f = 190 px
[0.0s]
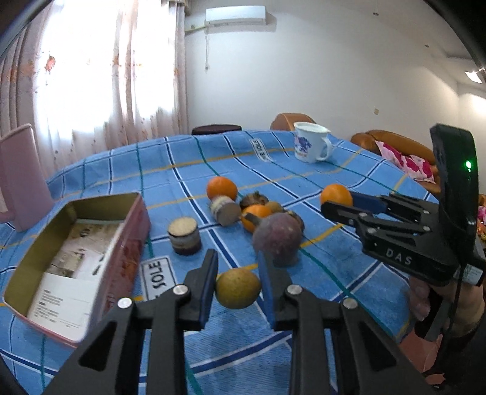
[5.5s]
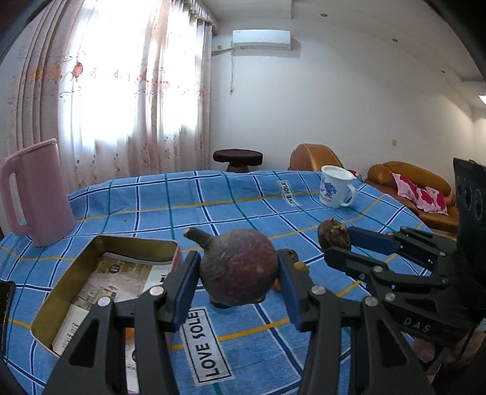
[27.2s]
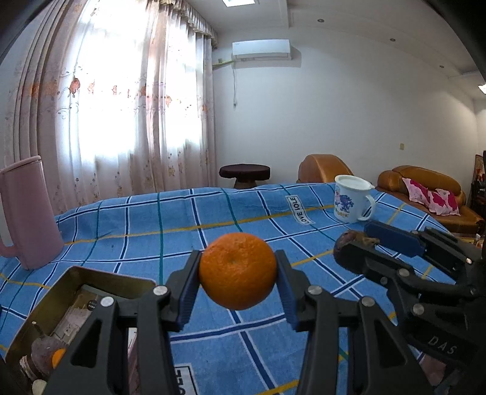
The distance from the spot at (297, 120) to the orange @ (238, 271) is 253.5 cm.
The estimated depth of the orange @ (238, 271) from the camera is 9.0 cm.
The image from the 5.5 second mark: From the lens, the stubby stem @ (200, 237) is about 10.6 cm away.
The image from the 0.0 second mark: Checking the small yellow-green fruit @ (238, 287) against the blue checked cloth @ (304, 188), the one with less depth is the small yellow-green fruit.
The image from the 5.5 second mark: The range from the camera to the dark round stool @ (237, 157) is 206.0 cm.
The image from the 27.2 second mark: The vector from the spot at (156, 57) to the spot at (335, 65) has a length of 228.1 cm.
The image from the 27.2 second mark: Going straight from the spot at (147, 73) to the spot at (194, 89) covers 87.8 cm.
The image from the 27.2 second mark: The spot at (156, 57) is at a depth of 106.8 cm.
